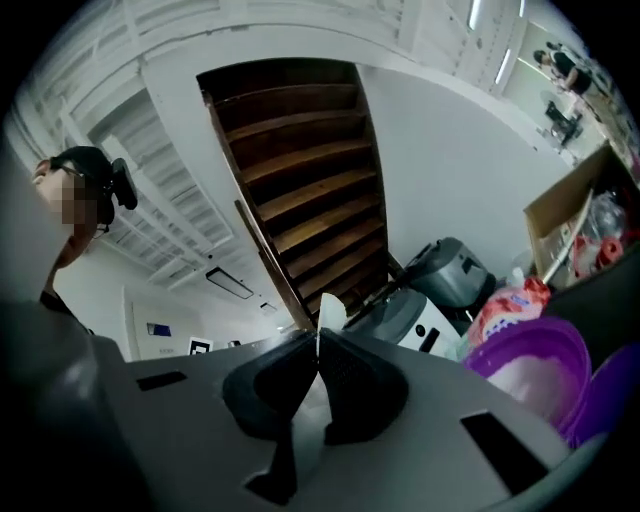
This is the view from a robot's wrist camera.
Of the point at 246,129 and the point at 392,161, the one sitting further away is the point at 392,161.
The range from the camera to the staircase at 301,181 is 1131 mm.
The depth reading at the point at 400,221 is 1459 mm.
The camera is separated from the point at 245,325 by 3086 mm.
